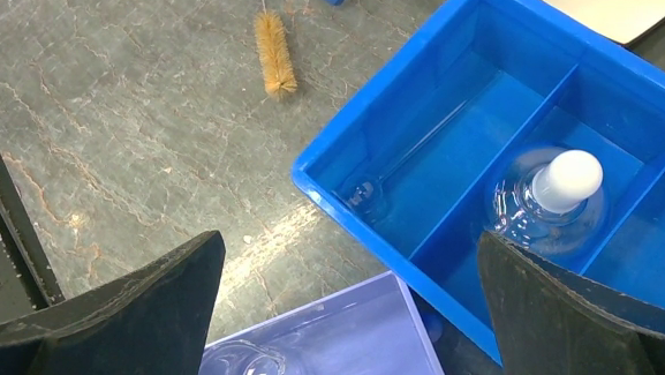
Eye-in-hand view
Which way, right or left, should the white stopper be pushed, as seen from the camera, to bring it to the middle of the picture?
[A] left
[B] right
A
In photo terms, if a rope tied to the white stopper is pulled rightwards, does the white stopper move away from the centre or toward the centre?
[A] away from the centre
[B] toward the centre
A
